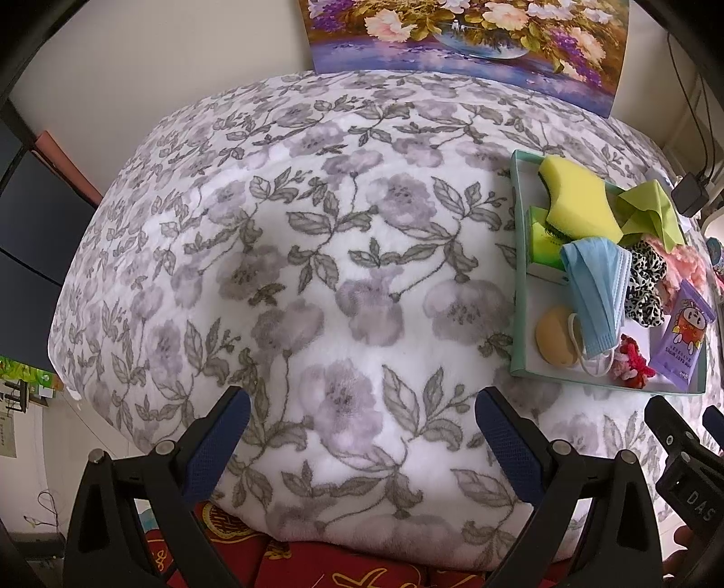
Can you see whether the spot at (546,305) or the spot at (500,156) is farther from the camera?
the spot at (500,156)
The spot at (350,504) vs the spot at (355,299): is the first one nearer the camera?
yes
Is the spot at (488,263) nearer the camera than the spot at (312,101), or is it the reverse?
the spot at (488,263)
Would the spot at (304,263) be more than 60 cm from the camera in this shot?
no
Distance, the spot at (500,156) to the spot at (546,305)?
approximately 19.0 cm
